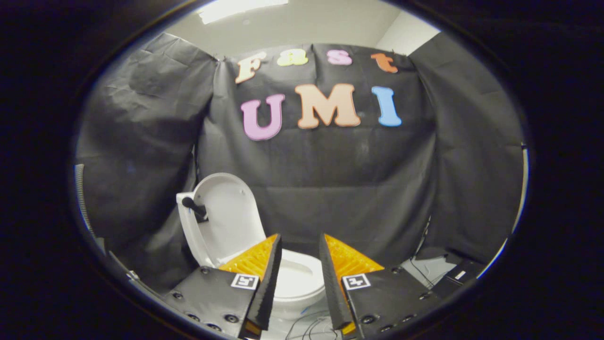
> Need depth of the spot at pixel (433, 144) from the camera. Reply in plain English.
About 699 mm.
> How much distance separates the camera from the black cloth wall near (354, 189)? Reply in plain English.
Close to 800 mm.
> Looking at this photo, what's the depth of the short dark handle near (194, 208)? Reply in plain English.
Around 423 mm.
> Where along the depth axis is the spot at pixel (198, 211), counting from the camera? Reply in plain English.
Its depth is about 438 mm.
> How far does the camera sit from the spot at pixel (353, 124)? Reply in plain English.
About 756 mm from the camera.
